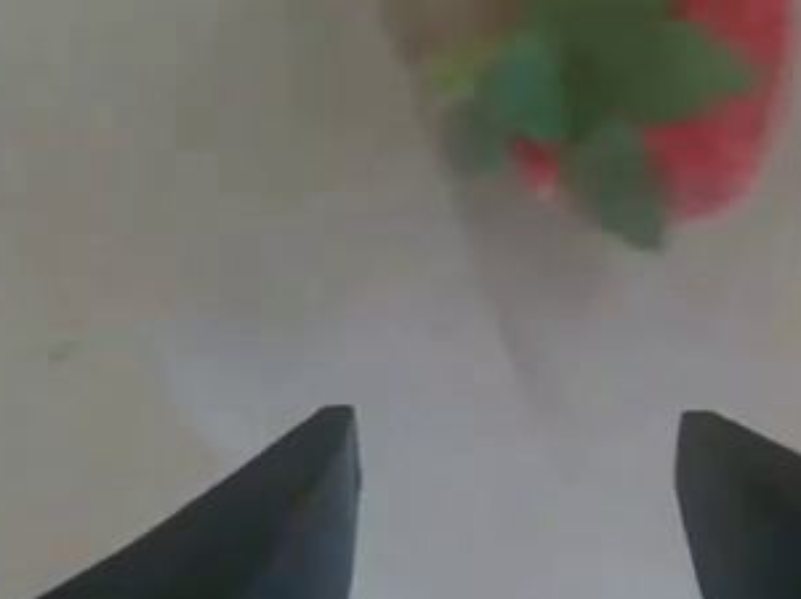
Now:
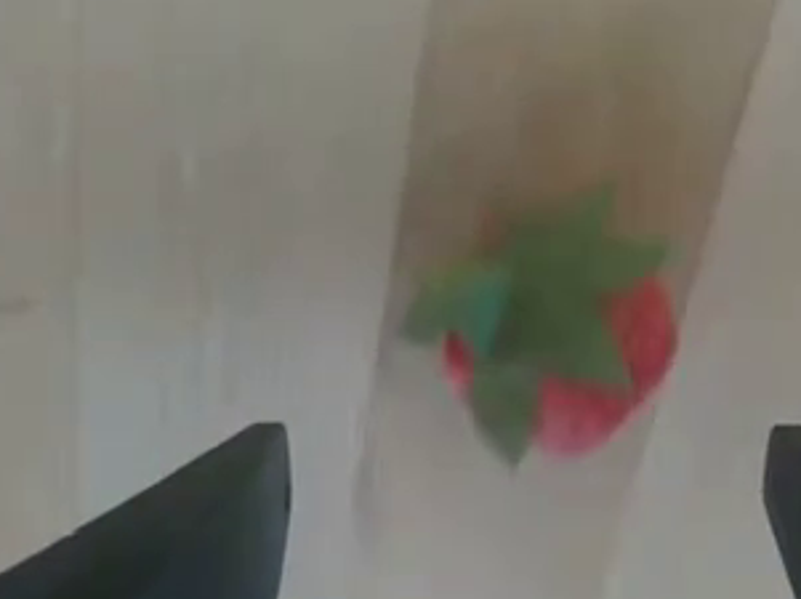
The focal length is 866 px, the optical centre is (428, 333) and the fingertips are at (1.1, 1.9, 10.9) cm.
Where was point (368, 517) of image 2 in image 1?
[526, 372]
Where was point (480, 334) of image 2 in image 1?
[550, 120]
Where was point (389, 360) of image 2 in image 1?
[463, 198]
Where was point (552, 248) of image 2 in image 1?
out of view
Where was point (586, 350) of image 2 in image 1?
[680, 67]
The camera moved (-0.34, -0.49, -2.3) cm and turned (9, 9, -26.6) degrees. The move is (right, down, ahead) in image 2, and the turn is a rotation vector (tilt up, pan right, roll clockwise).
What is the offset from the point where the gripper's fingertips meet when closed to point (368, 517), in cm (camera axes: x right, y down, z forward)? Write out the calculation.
Match in image 1: (526, 372)
Lens distortion: small
Without the rotation = (526, 372) rotated by (-9, -9, 26.6) degrees = (335, 515)
Shift in x = 335 - 368 = -33 px
Pixels from centre = 335 - 428 = -93 px
Depth = (focal length · move right - pixels from centre · move ahead) / shift = (866 · (-0.34) - (-93) · (-2.3)) / (-33) = (-294.44 - 213.9) / (-33) = -508.34 / (-33) = 15.4 cm
Right of the camera = (x - centre x) · depth / focal length = (368 - 428) · 15.4 / 866 = -1.1 cm
Down from the camera = (y - centre y) · depth / focal length = (517 - 333) · 15.4 / 866 = 3.3 cm
Offset = (right, down, depth) - fingertips = (-1.1, 3.3, 15.4) - (1.1, 1.9, 10.9) = (-2.2, 1.4, 4.5) cm
Between the fingers? no
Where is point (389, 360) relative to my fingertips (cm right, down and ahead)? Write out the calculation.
Match in image 1: (463, 198)
Lens distortion: small
Without the rotation = (463, 198) rotated by (-9, -9, 26.6) degrees = (357, 329)
Shift in x = 357 - 389 = -32 px
Pixels from centre = 357 - 428 = -71 px
Depth = (focal length · move right - pixels from centre · move ahead) / shift = (866 · (-0.34) - (-71) · (-2.3)) / (-32) = (-294.44 - 163.3) / (-32) = -457.74 / (-32) = 14.3 cm
Right of the camera = (x - centre x) · depth / focal length = (389 - 428) · 14.3 / 866 = -0.6 cm
Down from the camera = (y - centre y) · depth / focal length = (360 - 333) · 14.3 / 866 = 0.4 cm
Offset = (right, down, depth) - fingertips = (-0.6, 0.4, 14.3) - (1.1, 1.9, 10.9) = (-1.7, -1.5, 3.4) cm
Between the fingers? no
